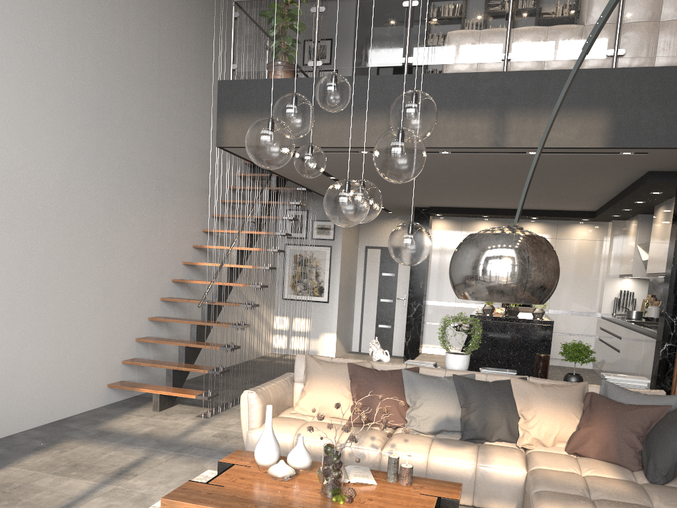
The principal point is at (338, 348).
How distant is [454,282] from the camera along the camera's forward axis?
1.71 metres

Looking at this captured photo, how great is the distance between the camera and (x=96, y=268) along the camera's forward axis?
5776 mm

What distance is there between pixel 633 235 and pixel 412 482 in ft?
20.7

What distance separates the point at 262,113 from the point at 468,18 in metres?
1.94

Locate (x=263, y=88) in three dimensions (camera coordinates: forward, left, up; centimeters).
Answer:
(529, 69, 238)

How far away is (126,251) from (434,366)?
353 centimetres

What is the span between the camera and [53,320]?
5.29m

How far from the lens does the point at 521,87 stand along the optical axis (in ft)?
15.4

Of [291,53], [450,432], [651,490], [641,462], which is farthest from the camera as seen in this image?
[291,53]

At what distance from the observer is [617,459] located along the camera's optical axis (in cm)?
381

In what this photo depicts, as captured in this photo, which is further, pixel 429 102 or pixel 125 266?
pixel 125 266

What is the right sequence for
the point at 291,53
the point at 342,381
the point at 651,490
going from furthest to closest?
the point at 291,53, the point at 342,381, the point at 651,490

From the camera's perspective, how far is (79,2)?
5.23 meters

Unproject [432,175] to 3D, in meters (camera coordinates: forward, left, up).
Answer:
(6.34, -1.02, 1.89)

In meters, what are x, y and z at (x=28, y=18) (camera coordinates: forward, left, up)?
(4.72, 2.52, 2.68)

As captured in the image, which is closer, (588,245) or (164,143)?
(164,143)

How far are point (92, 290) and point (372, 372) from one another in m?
3.05

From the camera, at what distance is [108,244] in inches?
233

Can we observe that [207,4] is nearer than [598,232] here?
Yes

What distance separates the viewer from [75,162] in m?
5.36

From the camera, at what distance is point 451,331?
32.0 ft

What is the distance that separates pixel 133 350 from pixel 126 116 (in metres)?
2.47

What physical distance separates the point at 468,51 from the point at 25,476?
4780 mm
